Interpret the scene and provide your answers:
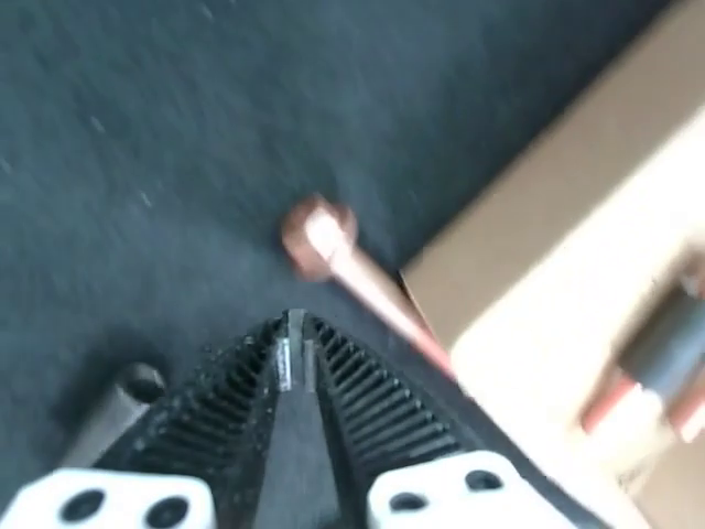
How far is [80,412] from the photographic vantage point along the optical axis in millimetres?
150

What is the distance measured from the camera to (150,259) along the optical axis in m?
0.133

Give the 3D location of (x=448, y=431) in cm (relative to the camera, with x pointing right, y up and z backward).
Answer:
(2.0, -3.2, -9.2)

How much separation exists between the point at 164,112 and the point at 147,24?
0.063 ft

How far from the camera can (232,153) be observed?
0.126 metres

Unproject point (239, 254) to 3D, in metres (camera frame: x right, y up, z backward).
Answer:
(-0.028, 0.001, -0.136)

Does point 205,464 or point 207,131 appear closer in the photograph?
point 205,464

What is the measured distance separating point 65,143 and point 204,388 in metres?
0.068

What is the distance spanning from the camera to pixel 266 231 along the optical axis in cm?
13.5

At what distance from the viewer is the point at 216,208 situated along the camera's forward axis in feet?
0.431

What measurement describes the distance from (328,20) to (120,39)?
0.047 metres

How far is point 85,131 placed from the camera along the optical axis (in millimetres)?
119

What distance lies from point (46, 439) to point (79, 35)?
0.116 meters

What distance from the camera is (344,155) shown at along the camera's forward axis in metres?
0.130

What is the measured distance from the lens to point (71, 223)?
0.126 m

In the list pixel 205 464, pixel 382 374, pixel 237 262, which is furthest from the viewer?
pixel 237 262

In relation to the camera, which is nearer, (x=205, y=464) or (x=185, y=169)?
(x=205, y=464)
